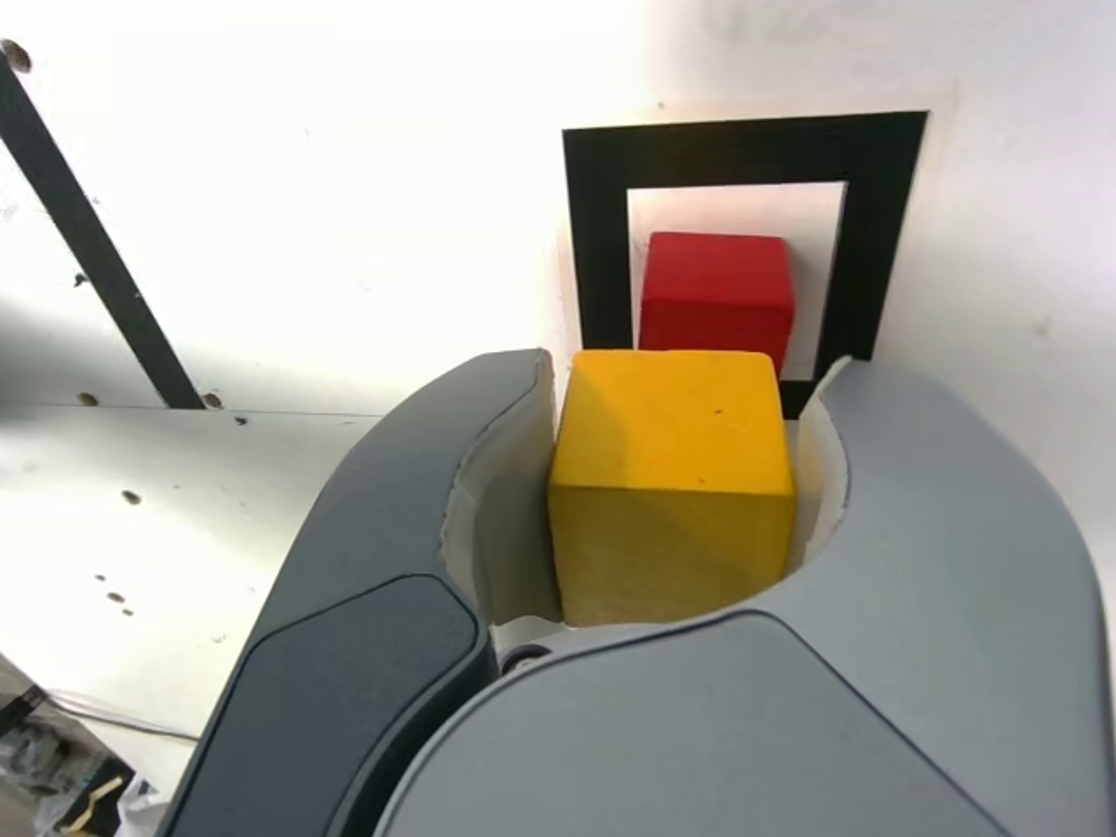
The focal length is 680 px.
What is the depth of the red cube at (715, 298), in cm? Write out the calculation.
Real size ≈ 3.9 cm
Edges: (642, 292), (793, 305)
Apparent size = √((793 - 642)² + (305 - 292)²) = 152 px
Distance = focal length × real size / apparent size = 680 × 3.9 / 152 = 17.4 cm
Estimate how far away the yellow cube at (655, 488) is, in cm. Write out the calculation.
Real size ≈ 3.6 cm
Edges: (550, 488), (792, 488)
Apparent size = 792 - 550 = 242 px
Distance = focal length × real size / apparent size = 680 × 3.6 / 242 = 10.1 cm
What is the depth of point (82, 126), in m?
0.218
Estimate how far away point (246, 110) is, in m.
0.206
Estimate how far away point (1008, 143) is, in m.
0.176
